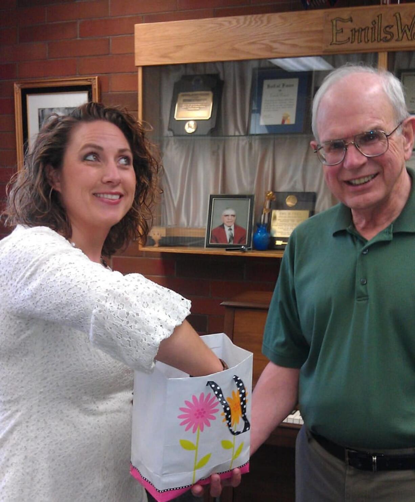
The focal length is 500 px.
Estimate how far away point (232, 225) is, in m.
2.36
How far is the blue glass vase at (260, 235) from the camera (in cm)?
226.8
